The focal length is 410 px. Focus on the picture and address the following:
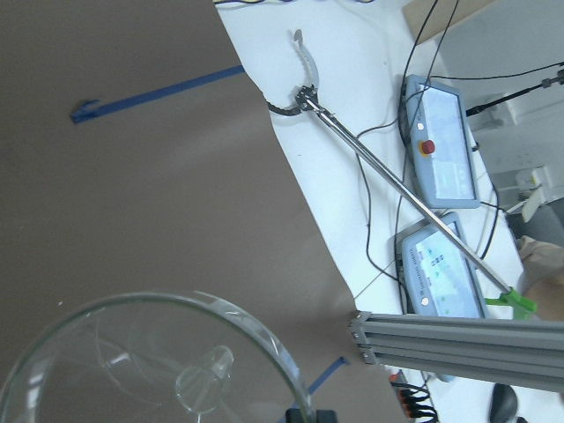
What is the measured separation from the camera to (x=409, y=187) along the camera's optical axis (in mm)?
871

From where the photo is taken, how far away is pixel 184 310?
0.735ft

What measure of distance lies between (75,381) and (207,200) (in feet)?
0.90

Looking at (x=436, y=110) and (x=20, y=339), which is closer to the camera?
(x=20, y=339)

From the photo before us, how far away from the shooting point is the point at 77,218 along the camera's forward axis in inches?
15.01

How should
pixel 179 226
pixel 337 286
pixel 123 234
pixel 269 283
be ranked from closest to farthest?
pixel 123 234
pixel 179 226
pixel 269 283
pixel 337 286

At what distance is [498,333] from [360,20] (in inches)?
27.65

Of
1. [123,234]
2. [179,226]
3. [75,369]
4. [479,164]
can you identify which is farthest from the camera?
[479,164]

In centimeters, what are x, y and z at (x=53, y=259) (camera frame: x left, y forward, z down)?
(20.3, 36.3, 4.1)

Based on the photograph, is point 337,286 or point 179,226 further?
point 337,286

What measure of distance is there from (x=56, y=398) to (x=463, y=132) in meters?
1.00

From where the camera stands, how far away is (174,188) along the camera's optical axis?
44.4cm

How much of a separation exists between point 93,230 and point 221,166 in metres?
0.16

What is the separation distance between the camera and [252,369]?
21.7cm

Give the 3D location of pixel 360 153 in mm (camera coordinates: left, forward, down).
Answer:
(-145, 759, -111)

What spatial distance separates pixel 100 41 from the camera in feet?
1.38

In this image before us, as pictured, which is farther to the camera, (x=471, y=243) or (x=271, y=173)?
(x=471, y=243)

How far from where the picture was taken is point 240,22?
2.195ft

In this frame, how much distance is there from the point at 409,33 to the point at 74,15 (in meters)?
0.79

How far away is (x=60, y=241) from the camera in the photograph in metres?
0.37

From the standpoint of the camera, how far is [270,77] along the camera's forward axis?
0.69m

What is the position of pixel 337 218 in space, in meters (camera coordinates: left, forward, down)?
(-0.099, 0.731, 0.009)

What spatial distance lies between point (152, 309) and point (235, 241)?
0.839 ft
